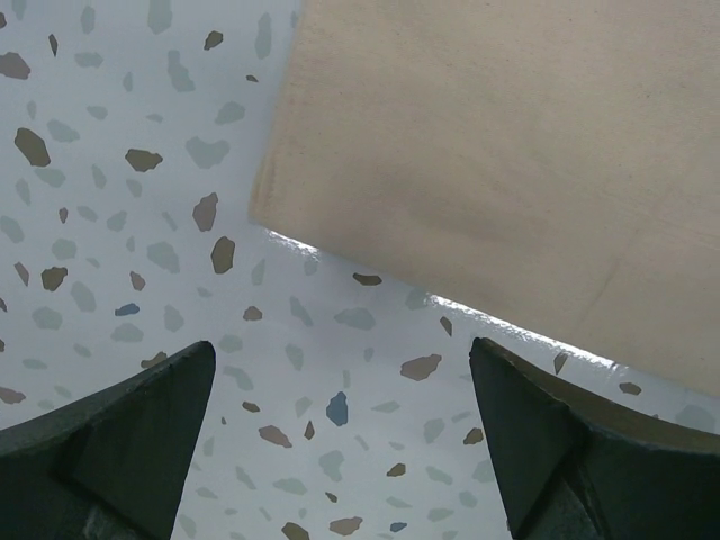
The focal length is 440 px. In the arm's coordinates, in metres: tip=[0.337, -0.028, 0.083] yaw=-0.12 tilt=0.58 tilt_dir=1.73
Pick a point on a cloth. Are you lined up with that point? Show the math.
Cloth: pixel (511, 156)
Where the gripper would land: (374, 284)
Gap right in the image: about 0.058 m
Gap up in the image: about 0.061 m
Image right, in the arm's axes = (cos(yaw), sin(yaw)) = (cos(-0.12), sin(-0.12)) = (0.993, -0.120)
Image up, in the arm's axes = (-sin(yaw), cos(yaw)) = (0.120, 0.993)
Move = gap right * image right + gap up * image up = 0.058 * (0.993, -0.120) + 0.061 * (0.120, 0.993) = (0.065, 0.054) m
Goal = tip + move = (0.337, -0.028) + (0.065, 0.054) = (0.402, 0.026) m
Length of the move = sqrt(0.065^2 + 0.054^2) = 0.085 m
Lined up (within 0.02 m)? 0.085 >= 0.02, so no
